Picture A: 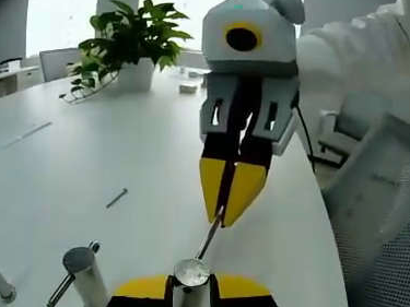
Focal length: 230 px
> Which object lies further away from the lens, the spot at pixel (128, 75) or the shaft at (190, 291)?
The spot at pixel (128, 75)
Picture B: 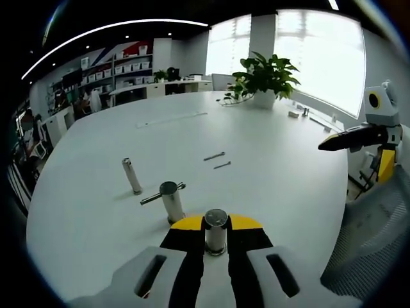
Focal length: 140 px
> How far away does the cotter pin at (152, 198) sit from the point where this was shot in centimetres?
~12 cm
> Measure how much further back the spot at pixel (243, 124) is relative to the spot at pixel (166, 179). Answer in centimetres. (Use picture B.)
~25 cm
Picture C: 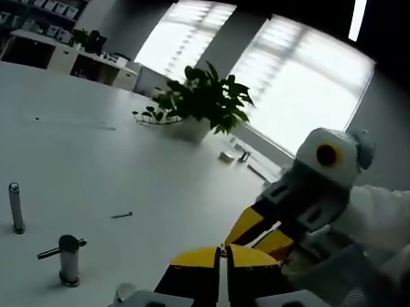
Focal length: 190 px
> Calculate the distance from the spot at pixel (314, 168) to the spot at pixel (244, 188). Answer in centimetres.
~52 cm
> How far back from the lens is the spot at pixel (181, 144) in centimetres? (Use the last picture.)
~77 cm
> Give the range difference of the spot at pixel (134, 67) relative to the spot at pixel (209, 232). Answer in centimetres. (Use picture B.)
~326 cm
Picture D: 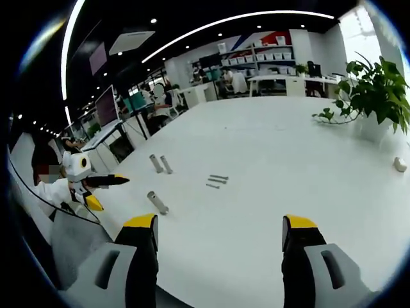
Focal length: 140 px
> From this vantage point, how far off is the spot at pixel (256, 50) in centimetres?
~367 cm
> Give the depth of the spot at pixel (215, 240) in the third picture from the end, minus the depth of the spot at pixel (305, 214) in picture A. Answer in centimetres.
-16 cm
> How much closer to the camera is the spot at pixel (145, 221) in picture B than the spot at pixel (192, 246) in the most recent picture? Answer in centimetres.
6 cm
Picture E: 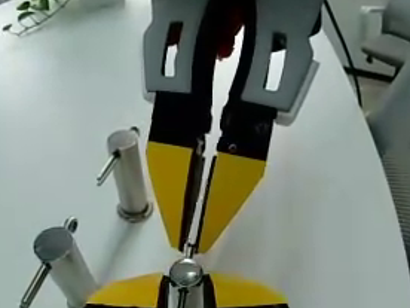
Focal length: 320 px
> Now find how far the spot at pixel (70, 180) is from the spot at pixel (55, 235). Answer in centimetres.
~13 cm
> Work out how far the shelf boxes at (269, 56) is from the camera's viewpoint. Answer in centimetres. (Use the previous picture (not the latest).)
~356 cm
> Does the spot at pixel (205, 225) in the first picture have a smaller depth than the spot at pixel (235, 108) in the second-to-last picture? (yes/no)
Yes
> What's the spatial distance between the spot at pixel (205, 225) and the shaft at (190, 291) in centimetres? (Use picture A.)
~13 cm
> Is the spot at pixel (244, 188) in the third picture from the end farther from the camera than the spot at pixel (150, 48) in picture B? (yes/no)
No
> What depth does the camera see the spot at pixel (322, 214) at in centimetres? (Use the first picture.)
~28 cm
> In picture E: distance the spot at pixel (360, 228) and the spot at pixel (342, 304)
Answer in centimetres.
~7 cm
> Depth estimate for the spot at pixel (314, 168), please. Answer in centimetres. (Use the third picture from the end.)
~18 cm
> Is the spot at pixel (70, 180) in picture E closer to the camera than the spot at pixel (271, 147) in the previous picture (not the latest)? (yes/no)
Yes
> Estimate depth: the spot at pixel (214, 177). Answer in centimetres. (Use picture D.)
~35 cm
